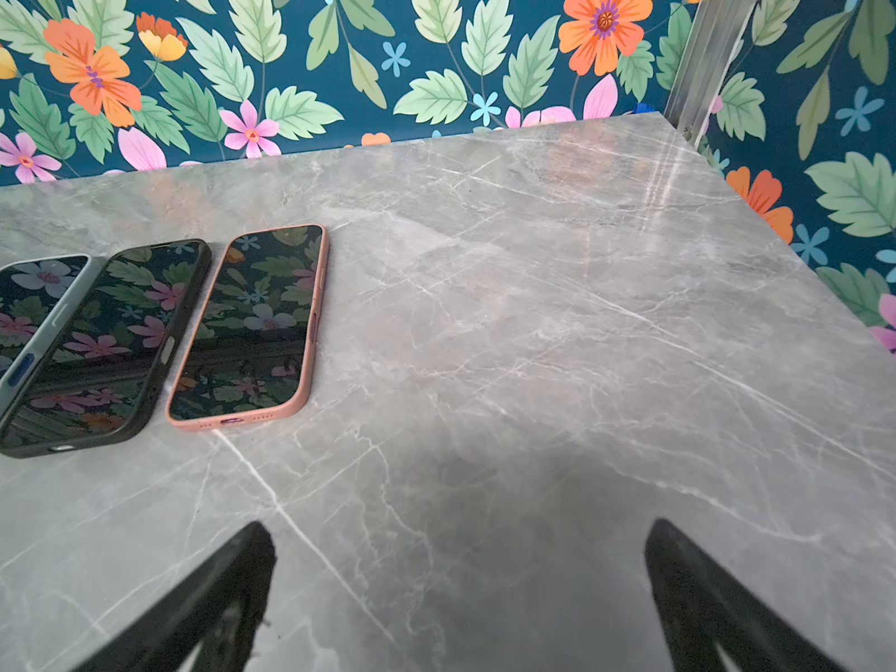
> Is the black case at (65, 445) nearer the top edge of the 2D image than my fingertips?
yes
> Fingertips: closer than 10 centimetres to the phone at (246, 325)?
no
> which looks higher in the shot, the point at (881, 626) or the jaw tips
the jaw tips
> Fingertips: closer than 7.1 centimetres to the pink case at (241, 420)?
no
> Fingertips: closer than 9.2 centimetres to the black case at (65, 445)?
no
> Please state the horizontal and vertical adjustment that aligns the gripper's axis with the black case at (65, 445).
left 19.6 centimetres and down 5.0 centimetres
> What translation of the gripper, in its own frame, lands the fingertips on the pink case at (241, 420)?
left 10.9 centimetres, down 4.3 centimetres and forward 9.4 centimetres
